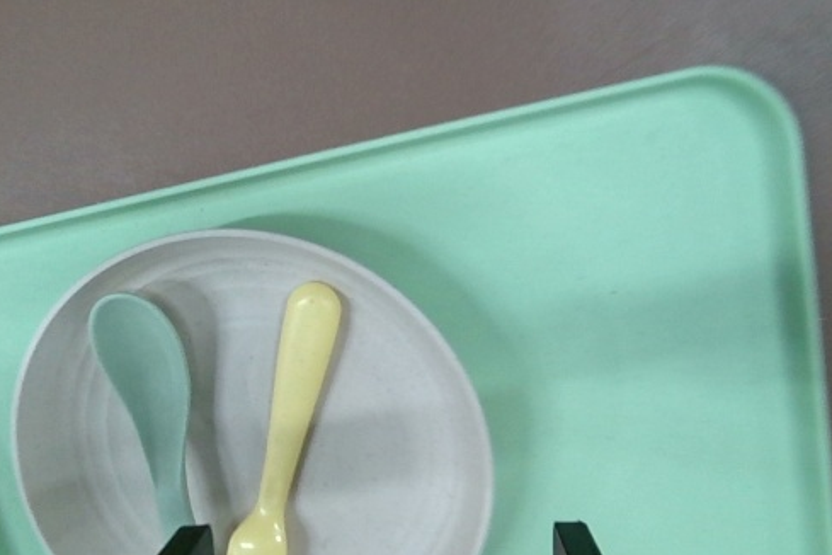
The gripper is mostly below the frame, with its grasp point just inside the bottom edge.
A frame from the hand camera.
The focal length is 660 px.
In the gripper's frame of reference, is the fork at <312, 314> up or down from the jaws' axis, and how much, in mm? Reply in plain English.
It's 42 mm up.
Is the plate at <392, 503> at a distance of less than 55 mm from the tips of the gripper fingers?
no
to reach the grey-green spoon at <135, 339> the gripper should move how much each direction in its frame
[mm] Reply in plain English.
The grey-green spoon at <135, 339> is 109 mm left, 31 mm up and 113 mm forward.
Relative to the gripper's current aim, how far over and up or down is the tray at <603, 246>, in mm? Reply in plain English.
Adjust 80 mm right and 70 mm up.
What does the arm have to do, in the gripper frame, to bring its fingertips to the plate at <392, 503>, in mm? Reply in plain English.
Using the gripper's own axes, the move from the fingertips to the plate at <392, 503> is 4 mm left, 43 mm down and 119 mm forward.
